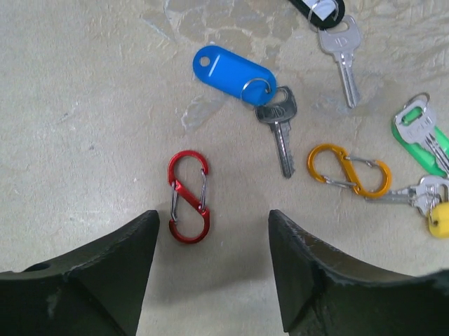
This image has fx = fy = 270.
If I rotate the picture 90 degrees clockwise, is the gripper above or below the green-tagged key at pixel (x=414, y=129)?
Answer: above
If I want to set a napkin beside the blue-tagged key at pixel (x=219, y=68) on the side away from the green-tagged key at pixel (x=414, y=129), which side of the blue-tagged key at pixel (x=219, y=68) is that in the image, right or left?
Answer: left
